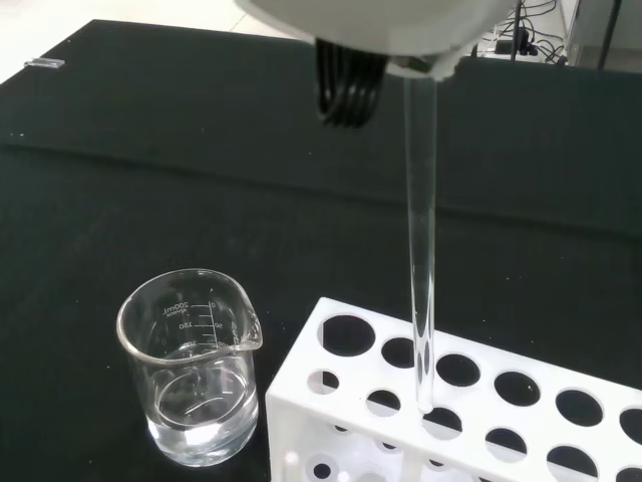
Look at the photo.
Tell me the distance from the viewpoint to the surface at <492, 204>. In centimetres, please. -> about 56.0 centimetres
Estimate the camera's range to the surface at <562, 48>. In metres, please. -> about 2.690 metres
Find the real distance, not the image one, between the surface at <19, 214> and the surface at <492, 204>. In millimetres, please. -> about 421 millimetres
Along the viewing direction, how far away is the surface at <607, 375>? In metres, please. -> about 0.416 metres
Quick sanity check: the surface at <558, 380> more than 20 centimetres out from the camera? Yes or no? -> yes
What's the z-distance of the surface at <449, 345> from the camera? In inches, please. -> about 12.7 inches
